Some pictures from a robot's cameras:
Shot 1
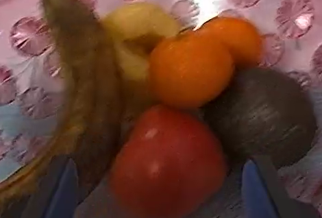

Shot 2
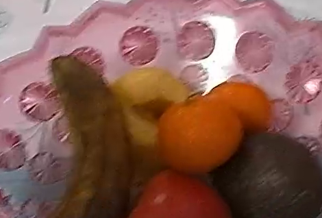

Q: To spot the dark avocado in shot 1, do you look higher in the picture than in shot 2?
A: Yes.
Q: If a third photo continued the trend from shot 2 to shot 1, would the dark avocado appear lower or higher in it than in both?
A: Higher.
